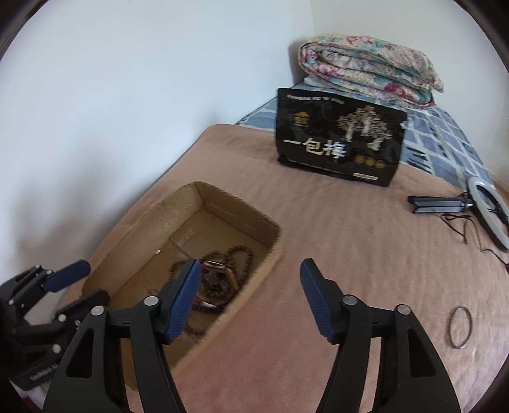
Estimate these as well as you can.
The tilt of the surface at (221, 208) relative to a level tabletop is 78°.
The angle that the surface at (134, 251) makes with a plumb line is 12°.
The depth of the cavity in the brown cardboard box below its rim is 53 mm.
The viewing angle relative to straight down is 42°.
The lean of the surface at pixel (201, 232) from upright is 87°.
